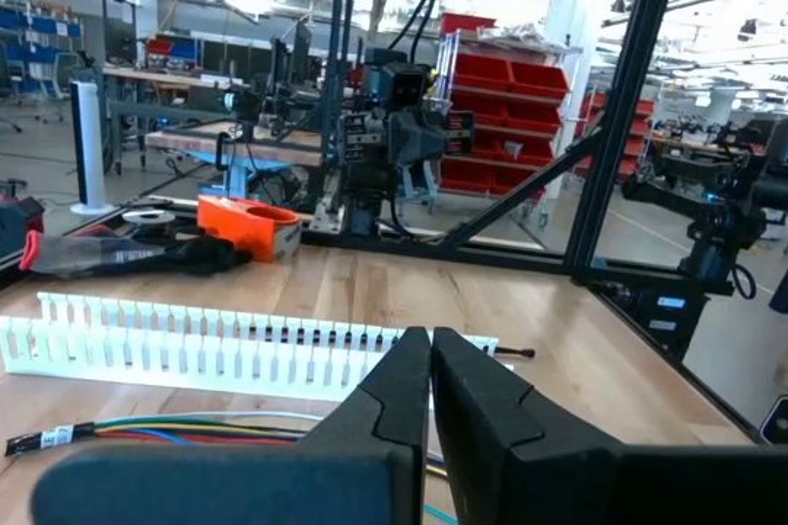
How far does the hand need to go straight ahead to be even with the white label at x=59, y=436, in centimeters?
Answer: 15
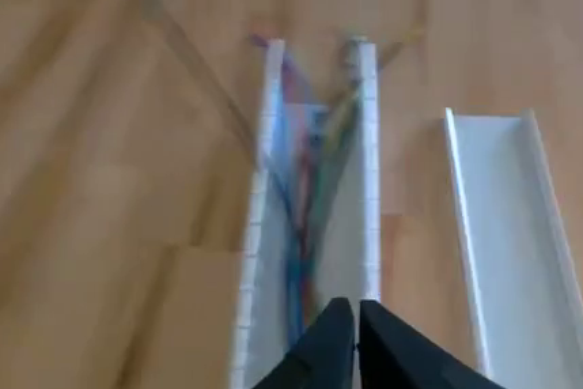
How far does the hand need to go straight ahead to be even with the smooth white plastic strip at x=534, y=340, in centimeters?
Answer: 8
